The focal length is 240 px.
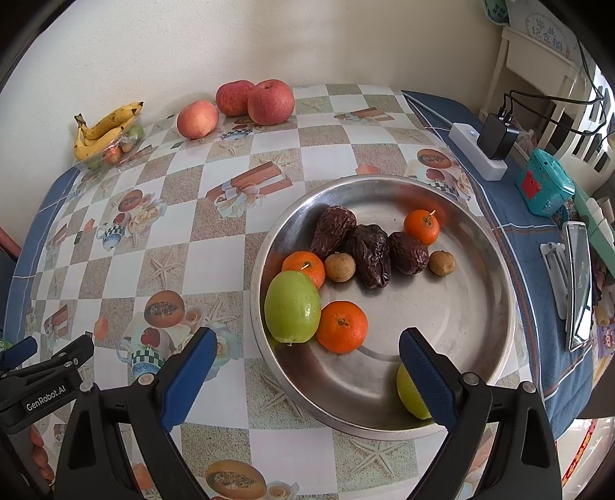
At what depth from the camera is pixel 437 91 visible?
378 millimetres

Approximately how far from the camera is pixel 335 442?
14.3 centimetres

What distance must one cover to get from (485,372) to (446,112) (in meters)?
0.475

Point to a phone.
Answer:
(579, 281)

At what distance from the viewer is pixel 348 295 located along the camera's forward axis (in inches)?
7.80

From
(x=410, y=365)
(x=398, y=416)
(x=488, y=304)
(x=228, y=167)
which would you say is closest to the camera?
(x=410, y=365)

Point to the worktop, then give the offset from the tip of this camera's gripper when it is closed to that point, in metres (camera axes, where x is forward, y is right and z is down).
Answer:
(269, 154), offset (0.146, -0.048, -0.176)

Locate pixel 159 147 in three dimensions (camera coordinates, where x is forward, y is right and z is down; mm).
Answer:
(332, -269, -213)

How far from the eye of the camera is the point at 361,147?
0.889ft

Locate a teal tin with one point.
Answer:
[544, 189]

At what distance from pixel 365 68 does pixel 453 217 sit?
390 mm

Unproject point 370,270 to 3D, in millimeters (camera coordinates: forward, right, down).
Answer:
(183, 51, 5)

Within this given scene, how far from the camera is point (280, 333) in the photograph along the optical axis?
0.148 metres

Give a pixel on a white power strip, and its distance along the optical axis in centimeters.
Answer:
(477, 156), 25.8 centimeters

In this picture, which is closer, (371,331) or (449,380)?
(449,380)

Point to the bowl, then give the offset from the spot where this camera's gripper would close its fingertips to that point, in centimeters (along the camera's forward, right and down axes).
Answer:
(496, 269), offset (3.8, 17.6, -3.1)

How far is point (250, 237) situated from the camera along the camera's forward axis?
0.756 feet

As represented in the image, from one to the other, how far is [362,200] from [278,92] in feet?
0.705

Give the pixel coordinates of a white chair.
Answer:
[534, 65]

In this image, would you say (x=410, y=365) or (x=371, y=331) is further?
(x=371, y=331)

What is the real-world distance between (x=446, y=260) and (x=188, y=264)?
250 millimetres

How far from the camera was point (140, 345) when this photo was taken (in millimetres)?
181

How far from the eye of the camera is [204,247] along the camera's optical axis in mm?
229
